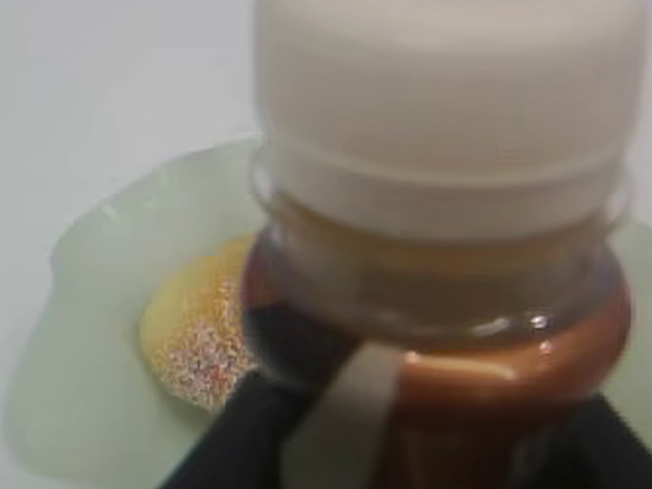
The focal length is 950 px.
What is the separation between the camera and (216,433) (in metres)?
0.104

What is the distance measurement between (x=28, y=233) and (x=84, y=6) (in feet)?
0.671

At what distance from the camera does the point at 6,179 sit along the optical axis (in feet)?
1.308

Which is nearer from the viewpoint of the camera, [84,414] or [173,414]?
[84,414]

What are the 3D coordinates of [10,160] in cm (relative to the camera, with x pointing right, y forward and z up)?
(-13.1, 41.0, 3.6)

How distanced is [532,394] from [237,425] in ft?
0.115

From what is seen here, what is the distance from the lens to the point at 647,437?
0.966 ft

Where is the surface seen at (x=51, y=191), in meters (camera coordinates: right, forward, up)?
(-0.110, 0.396, 0.022)

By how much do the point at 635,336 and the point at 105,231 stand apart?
0.565 ft

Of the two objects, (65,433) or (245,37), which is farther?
(245,37)

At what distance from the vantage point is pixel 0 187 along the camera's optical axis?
39.5 cm

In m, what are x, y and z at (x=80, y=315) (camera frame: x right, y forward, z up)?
(-0.068, 0.276, -0.020)

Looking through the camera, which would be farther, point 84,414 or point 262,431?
point 84,414

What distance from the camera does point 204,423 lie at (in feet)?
0.965

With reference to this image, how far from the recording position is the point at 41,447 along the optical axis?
0.241m

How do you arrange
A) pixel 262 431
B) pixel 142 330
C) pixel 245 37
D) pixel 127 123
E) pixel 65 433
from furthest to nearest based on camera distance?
pixel 245 37 > pixel 127 123 > pixel 142 330 > pixel 65 433 > pixel 262 431

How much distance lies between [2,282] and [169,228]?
0.079 metres

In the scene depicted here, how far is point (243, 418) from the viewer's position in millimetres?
107

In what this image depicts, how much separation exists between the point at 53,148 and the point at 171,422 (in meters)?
0.177

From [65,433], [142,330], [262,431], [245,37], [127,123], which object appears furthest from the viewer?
[245,37]

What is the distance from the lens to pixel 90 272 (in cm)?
28.7

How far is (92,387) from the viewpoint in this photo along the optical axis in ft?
0.870

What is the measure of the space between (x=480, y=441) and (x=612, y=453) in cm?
1.9
